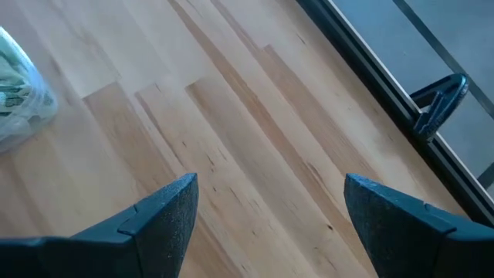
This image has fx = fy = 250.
- Sideways distance, fingertips to the black frame rail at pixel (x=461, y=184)?
- 22.5 centimeters to the right
- In the gripper's own frame, where vertically is the black frame rail compared with the gripper's line of pointing?
- 9.0 centimeters down
